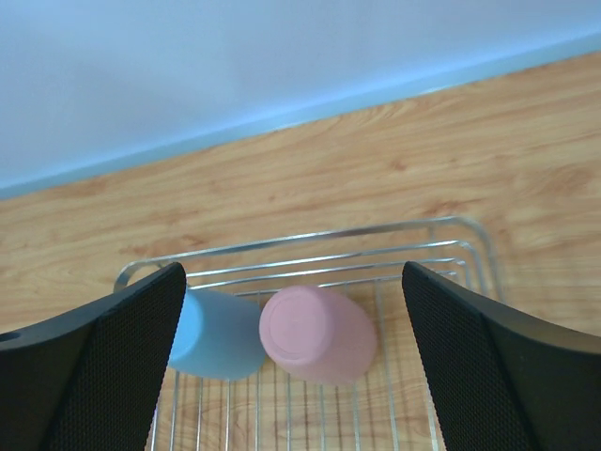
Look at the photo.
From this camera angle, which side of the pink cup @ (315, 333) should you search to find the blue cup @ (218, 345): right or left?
left
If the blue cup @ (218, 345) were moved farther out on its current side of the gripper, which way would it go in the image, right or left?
left
